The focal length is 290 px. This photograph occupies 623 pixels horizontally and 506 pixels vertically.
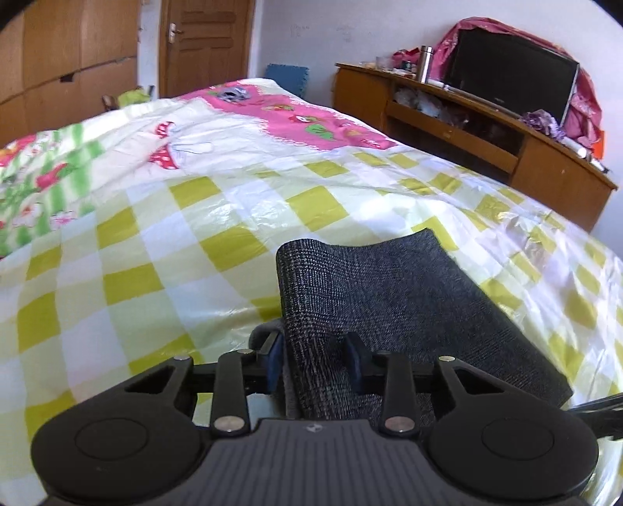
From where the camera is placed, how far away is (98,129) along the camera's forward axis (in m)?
0.532

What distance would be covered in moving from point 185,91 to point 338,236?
254.1cm

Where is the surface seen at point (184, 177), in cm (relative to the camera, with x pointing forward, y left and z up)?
(36.1, 18.3, 12.9)

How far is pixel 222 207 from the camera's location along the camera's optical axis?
0.319 m

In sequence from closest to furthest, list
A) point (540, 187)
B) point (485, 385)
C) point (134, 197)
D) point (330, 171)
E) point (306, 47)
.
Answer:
point (485, 385) → point (134, 197) → point (330, 171) → point (540, 187) → point (306, 47)

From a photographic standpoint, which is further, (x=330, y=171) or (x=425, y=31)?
(x=425, y=31)

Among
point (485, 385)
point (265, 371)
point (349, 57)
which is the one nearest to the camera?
point (485, 385)

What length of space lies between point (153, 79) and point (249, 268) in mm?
2481

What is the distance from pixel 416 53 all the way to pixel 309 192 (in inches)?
55.28

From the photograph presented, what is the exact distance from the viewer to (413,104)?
3.288ft

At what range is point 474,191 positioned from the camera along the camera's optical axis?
0.468 m

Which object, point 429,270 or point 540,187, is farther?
point 540,187

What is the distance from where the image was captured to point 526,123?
0.742 metres

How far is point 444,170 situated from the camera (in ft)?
1.727

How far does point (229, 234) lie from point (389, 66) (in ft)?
4.430

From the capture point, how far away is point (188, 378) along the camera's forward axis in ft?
0.263

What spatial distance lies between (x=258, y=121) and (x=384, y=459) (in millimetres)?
657

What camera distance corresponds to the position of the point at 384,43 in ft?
4.363

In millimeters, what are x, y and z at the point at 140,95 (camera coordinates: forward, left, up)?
(1292, 1069, 1062)

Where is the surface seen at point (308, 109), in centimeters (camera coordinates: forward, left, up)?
(76.7, 2.2, 47.3)

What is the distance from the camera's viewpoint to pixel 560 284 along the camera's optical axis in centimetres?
30.7

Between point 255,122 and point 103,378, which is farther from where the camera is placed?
point 255,122

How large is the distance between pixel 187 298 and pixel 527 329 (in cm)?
33.2
